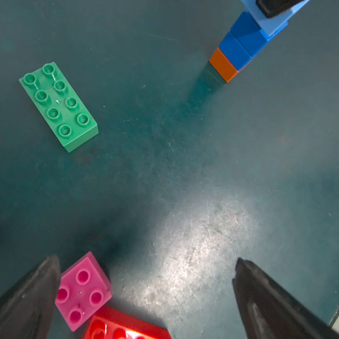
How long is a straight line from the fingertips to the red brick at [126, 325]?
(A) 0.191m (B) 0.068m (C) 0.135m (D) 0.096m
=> B
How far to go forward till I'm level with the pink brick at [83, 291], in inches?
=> 0.6in
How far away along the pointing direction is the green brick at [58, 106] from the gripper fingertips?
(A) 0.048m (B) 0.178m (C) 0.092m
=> C
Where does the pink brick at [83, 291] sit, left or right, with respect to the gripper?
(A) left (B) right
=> A
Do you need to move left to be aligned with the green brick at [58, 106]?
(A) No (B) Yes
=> B
